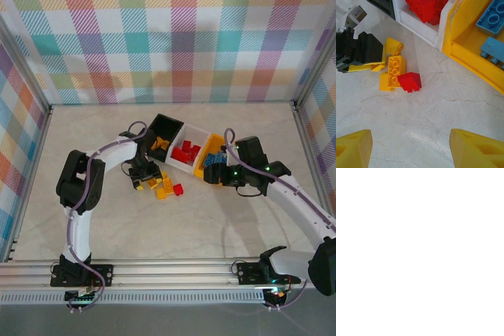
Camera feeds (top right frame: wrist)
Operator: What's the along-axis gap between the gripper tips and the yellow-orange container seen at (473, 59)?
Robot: About 11.2 cm
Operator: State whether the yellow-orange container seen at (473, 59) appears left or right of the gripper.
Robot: Right
